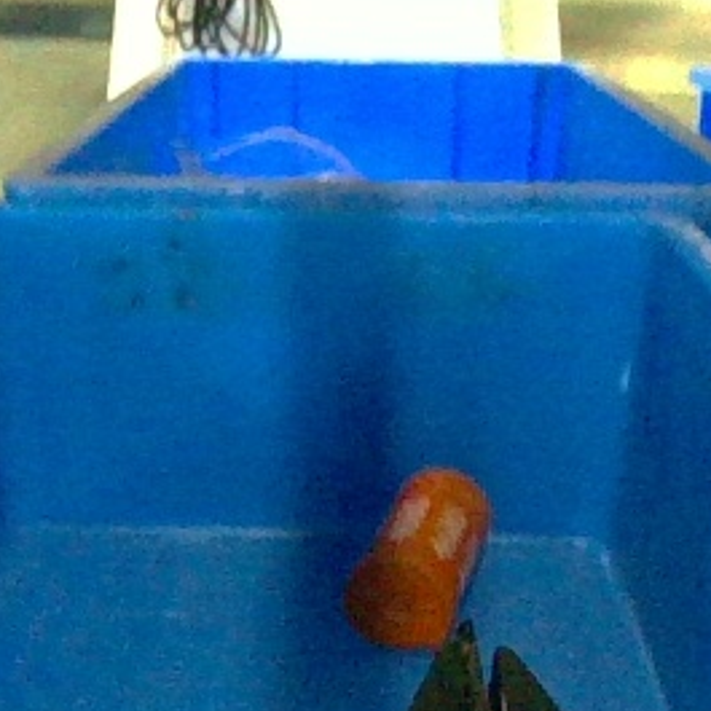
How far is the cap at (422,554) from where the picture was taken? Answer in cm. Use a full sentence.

The depth of the cap at (422,554) is 41.2 centimetres.

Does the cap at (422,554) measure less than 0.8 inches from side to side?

no

